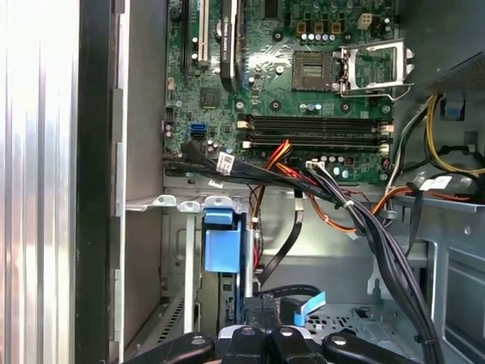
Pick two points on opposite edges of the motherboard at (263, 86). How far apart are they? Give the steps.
Actual size ~ 22.3 cm
Opposite edges: (167, 81), (378, 92)
Size in pixels = sqrt((378 - 167)**2 + (92 - 81)**2) = 211 px
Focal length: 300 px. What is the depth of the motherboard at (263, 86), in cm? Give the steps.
Distance from the camera = focal length * actual size / size in pixels = 300 * 22.3 / 211 = 31.7 cm
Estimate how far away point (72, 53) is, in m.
0.346
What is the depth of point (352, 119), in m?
0.314
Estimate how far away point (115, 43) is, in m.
0.176
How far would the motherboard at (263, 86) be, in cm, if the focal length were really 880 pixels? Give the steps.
Distance from the camera = focal length * actual size / size in pixels = 880 * 22.3 / 211 = 93.0 cm
